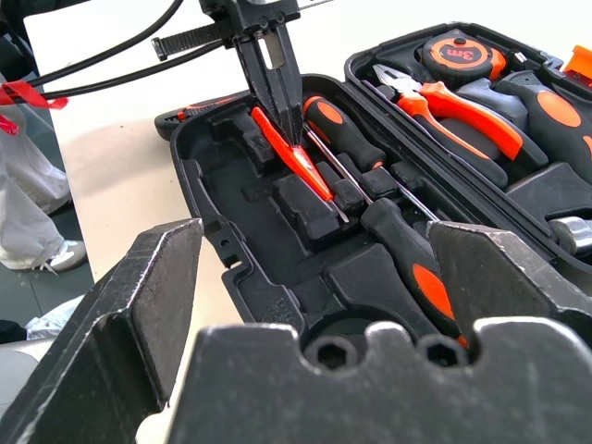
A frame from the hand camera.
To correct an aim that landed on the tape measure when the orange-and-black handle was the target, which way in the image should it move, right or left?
Left.

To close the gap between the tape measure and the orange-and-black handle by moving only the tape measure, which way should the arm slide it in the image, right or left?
Left.

